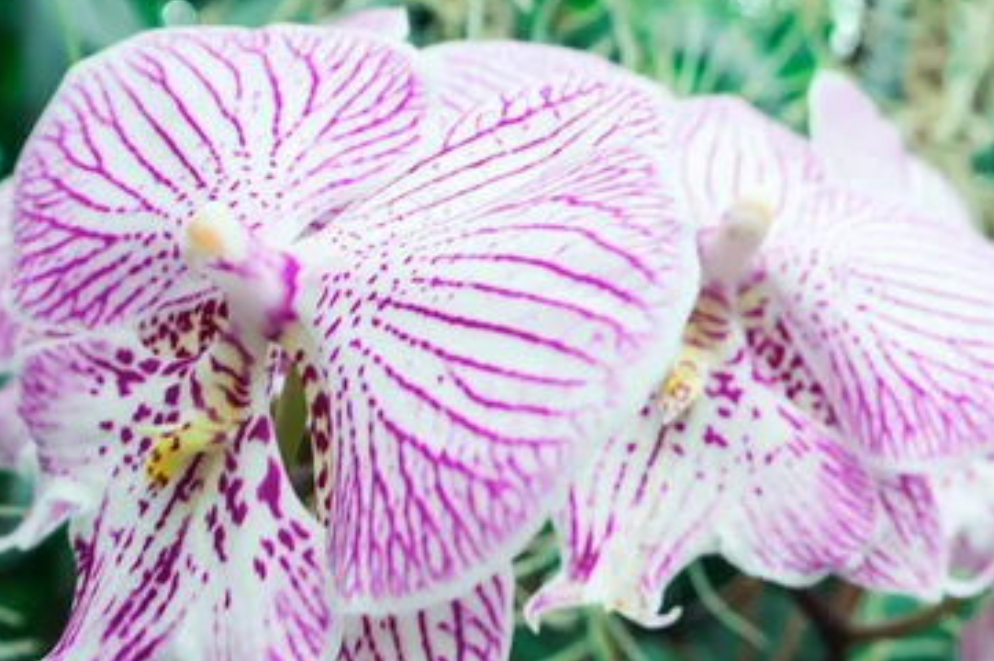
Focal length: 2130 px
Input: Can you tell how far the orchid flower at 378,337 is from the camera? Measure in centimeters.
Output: The camera sees the orchid flower at 378,337 at a depth of 24.9 centimeters.
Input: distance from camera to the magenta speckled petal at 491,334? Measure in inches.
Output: The magenta speckled petal at 491,334 has a depth from the camera of 9.6 inches.
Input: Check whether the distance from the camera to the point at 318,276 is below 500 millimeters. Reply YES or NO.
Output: YES.
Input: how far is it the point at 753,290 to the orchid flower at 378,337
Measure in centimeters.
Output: A string stretched from the point at 753,290 to the orchid flower at 378,337 would measure 6.3 centimeters.
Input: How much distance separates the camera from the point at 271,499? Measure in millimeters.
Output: From the lens, the point at 271,499 is about 258 millimeters away.
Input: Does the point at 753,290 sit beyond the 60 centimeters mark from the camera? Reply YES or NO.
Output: NO.
